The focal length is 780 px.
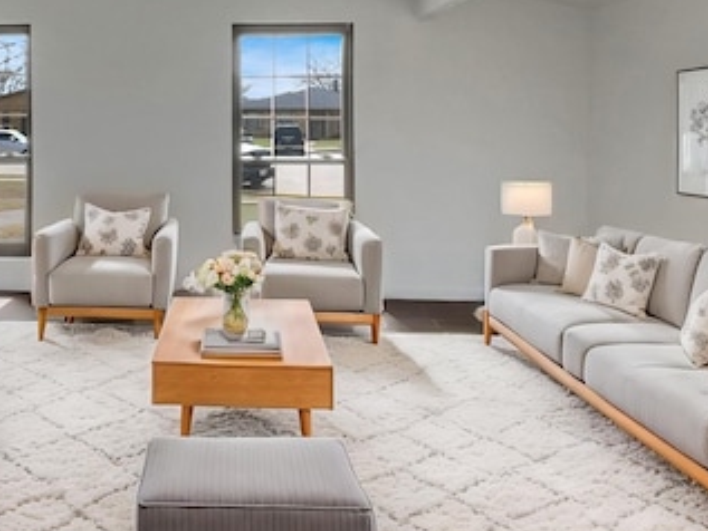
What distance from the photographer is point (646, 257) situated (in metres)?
4.39

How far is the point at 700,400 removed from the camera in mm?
3109

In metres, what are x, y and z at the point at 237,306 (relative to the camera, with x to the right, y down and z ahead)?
(-0.56, 0.19, 3.72)

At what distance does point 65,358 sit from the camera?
14.8 feet

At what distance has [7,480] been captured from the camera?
9.72 ft

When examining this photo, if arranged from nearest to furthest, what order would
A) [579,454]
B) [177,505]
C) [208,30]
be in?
[177,505] < [579,454] < [208,30]

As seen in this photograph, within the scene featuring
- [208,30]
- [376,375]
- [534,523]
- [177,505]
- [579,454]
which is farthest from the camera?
[208,30]

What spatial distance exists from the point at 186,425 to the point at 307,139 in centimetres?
350

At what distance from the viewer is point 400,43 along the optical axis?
20.7ft

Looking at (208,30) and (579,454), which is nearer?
(579,454)

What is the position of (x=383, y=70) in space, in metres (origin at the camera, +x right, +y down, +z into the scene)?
(0.23, -1.58, 6.31)

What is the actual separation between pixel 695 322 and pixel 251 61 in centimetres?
395

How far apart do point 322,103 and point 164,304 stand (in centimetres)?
230

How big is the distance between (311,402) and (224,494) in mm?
1286

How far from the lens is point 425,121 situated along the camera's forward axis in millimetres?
6418

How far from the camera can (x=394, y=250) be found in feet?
21.5

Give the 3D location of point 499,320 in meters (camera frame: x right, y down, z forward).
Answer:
(0.84, 0.31, 4.99)

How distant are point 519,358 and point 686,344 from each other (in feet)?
4.78

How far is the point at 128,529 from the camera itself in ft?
8.87

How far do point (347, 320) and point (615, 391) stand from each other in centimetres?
189

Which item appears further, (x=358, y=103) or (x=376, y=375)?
(x=358, y=103)

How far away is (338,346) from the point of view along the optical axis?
16.5 ft

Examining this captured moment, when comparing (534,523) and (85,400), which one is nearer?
(534,523)
